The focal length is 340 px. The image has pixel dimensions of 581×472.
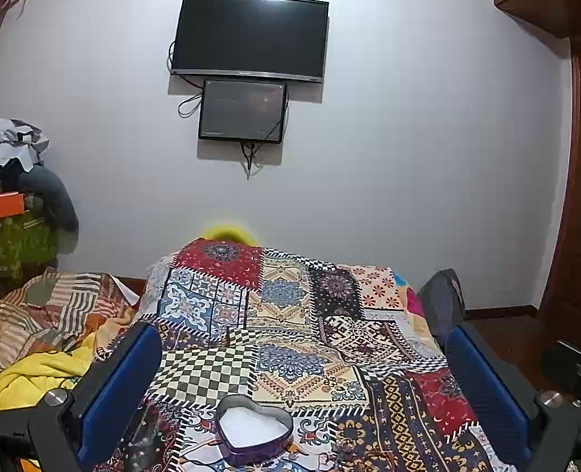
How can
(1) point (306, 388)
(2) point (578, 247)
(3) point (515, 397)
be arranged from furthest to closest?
(2) point (578, 247) → (1) point (306, 388) → (3) point (515, 397)

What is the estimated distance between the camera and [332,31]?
144.1 cm

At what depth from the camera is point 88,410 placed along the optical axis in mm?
69

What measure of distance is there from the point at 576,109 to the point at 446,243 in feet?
4.306

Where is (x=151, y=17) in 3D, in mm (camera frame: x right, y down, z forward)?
(-717, -1101, 1352)

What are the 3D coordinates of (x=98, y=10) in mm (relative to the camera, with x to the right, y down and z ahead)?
(-1053, -1204, 1302)

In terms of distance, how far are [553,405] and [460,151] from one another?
185.7cm

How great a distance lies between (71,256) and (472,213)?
2.274 meters

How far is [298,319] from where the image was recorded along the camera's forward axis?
81.2 centimetres

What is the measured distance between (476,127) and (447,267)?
32.21 inches

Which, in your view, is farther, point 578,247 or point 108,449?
point 578,247

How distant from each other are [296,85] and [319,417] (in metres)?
1.454

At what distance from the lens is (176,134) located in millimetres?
1519

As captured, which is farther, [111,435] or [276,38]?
[276,38]

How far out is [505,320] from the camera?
1866mm

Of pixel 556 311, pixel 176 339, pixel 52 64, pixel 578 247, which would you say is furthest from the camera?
pixel 556 311

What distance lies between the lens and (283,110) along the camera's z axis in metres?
1.465

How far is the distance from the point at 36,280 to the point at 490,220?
89.39 inches

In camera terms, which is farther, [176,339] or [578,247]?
[578,247]

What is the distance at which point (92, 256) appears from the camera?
162.8cm

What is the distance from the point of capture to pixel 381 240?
172.9cm

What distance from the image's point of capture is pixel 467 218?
5.690 ft

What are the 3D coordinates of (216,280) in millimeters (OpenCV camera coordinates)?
(-192, 115, 857)
